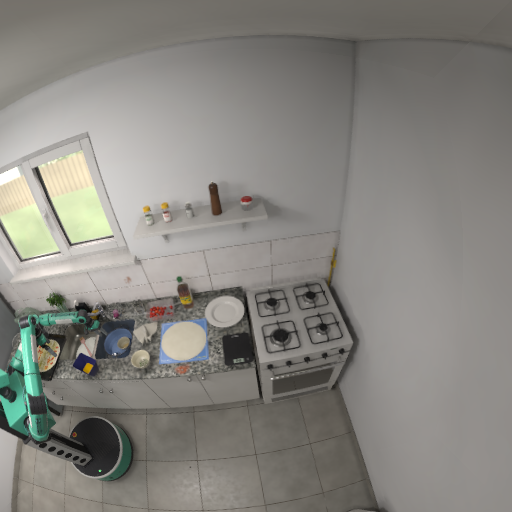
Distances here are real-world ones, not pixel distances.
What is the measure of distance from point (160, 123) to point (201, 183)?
39.1 cm

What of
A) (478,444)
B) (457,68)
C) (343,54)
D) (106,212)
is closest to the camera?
(457,68)

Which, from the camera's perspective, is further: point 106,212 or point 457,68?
point 106,212

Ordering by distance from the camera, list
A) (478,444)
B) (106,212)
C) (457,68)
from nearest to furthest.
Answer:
(457,68) → (478,444) → (106,212)

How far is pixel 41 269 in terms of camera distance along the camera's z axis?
1.517 meters

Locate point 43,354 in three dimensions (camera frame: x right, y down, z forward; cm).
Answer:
(-162.3, 75.2, 145.5)

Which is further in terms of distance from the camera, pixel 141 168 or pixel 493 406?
pixel 141 168

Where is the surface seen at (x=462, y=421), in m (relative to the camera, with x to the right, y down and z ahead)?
(0.776, 0.622, 0.634)

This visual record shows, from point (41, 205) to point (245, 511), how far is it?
2.589m

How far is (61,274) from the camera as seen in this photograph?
147.8 cm

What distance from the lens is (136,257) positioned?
156.9cm

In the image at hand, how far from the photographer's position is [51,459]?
4.747 ft

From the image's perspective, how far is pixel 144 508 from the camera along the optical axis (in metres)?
1.283

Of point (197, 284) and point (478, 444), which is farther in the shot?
point (197, 284)

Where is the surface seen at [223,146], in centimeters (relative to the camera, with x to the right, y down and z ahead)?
(-16.3, -55.0, 124.0)

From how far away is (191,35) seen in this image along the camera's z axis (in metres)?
0.739

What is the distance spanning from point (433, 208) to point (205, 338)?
56.59 inches

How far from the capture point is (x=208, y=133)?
1184mm

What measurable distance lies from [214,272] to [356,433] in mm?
1710

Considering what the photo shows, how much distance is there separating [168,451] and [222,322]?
132.1 cm

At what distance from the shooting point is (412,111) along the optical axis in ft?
2.523

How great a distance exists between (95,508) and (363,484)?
7.370ft

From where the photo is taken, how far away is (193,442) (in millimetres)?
1791
